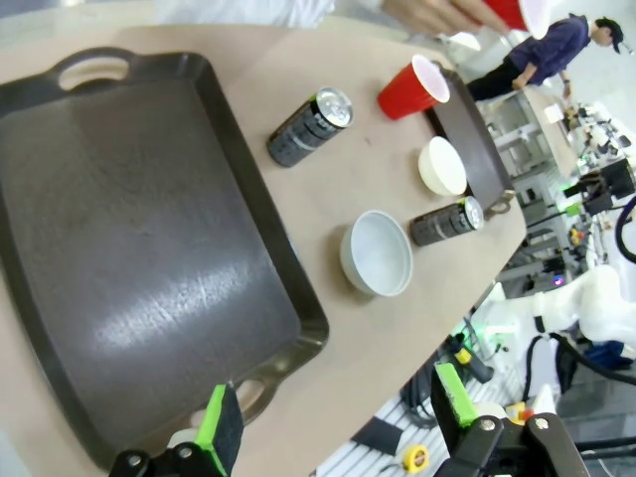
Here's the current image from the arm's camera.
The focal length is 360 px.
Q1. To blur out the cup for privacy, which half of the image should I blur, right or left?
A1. right

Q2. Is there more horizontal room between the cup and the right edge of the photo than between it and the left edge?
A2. no

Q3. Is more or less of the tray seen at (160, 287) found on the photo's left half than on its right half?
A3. more

